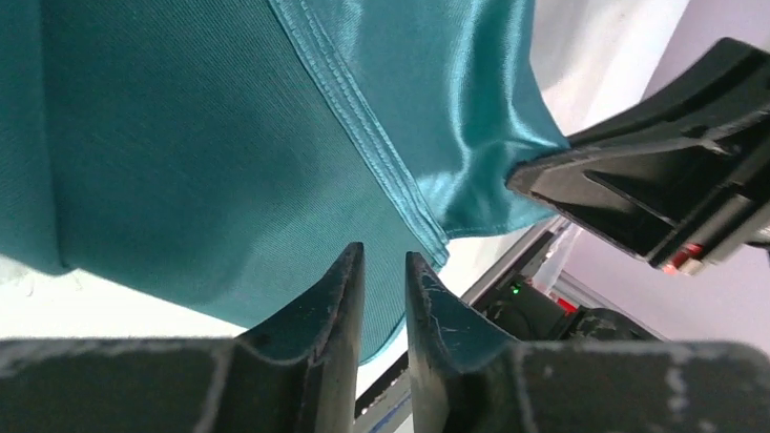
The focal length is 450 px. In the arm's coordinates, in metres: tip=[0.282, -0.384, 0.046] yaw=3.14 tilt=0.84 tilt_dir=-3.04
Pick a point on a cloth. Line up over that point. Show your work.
Cloth: pixel (208, 126)
Spot straight below the gripper: (324, 217)
Offset right in the image ~ -0.028 m
Offset up in the image ~ 0.054 m
Image right, in the arm's axes = (cos(yaw), sin(yaw)) = (cos(3.14), sin(3.14)) = (-1.000, 0.002)
Image up, in the arm's axes = (-sin(yaw), cos(yaw)) = (-0.002, -1.000)
Move = offset right * image right + offset up * image up = -0.028 * (-1.000, 0.002) + 0.054 * (-0.002, -1.000) = (0.028, -0.054) m
New position = tip + move = (0.282, -0.384) + (0.028, -0.054) = (0.310, -0.438) m
Length of the move = sqrt(0.028**2 + (-0.054)**2) = 0.061 m
Lined up before moving (within 0.02 m)? 0.061 >= 0.02, so no
